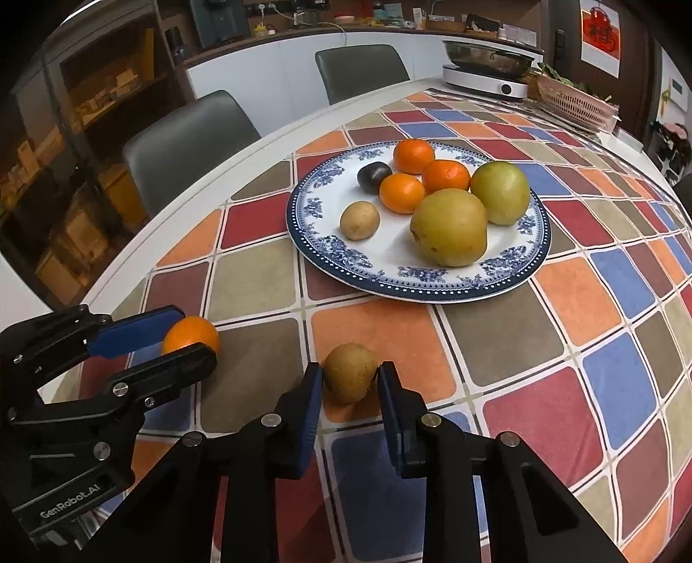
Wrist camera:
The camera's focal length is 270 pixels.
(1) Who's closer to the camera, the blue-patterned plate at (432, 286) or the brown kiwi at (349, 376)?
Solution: the brown kiwi
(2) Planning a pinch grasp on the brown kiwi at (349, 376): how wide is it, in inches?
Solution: 1.0 in
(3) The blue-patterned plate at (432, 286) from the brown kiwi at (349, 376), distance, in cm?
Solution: 6.9 cm
